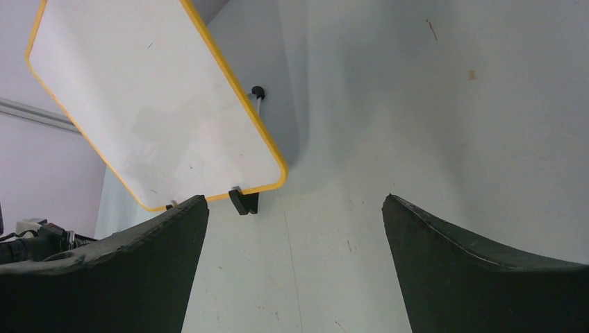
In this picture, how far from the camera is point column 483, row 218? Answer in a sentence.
It's 19.0 cm away.

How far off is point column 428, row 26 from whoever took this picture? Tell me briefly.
Approximately 25.0 cm.

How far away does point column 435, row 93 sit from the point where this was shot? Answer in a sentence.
It's 23.3 cm away.

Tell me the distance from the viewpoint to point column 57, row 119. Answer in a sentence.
Point column 57, row 119 sits about 82.3 cm away.

